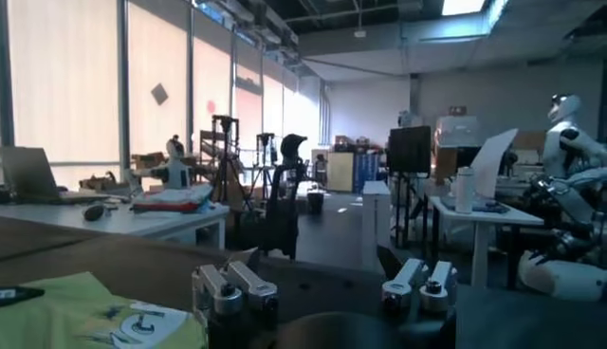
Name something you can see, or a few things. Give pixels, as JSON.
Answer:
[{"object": "shirt", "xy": [85, 314]}]

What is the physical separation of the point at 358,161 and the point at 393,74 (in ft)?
7.694

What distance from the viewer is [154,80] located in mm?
4591

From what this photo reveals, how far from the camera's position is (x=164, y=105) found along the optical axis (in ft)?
15.828

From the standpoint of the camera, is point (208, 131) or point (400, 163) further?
point (208, 131)

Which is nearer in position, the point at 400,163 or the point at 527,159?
the point at 400,163

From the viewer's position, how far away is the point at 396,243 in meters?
3.627

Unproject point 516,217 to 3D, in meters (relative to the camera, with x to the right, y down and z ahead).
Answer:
(0.873, 0.157, 1.278)

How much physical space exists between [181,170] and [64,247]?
2.457m

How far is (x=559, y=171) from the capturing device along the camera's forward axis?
2.398m

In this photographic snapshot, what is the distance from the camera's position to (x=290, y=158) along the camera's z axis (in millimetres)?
2199

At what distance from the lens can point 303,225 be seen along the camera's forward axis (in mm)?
4604

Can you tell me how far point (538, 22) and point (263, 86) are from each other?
5386mm

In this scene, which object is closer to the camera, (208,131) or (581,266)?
(581,266)

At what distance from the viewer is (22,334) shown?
365 millimetres

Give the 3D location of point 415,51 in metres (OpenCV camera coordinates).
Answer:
(2.321, -2.679, 6.500)

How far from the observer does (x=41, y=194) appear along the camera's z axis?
144.5 centimetres

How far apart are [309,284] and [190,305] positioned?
0.221 meters
